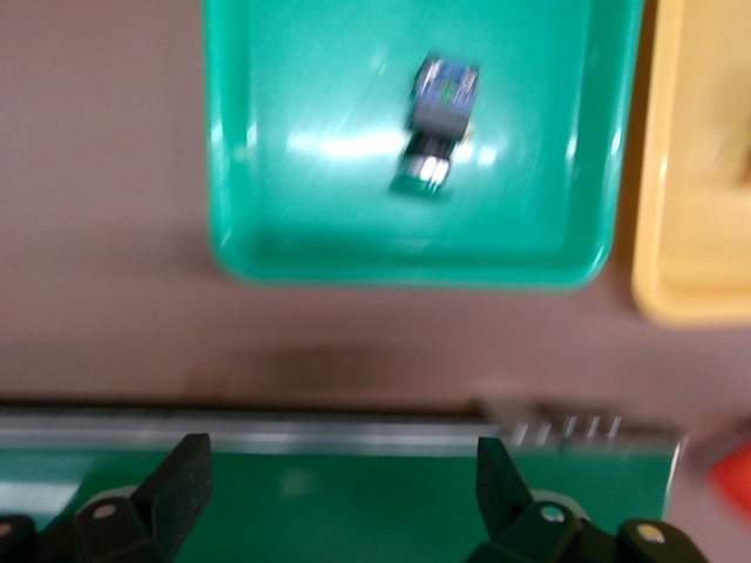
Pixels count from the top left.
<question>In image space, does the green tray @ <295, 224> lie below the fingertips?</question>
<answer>No.</answer>
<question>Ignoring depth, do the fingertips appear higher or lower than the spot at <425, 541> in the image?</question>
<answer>In the image, the fingertips appear higher than the spot at <425, 541>.</answer>
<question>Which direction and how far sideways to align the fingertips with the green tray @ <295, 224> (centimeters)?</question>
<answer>Should be 4.2 cm left.</answer>
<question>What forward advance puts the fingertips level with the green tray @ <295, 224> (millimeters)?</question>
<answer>That'd be 143 mm.</answer>
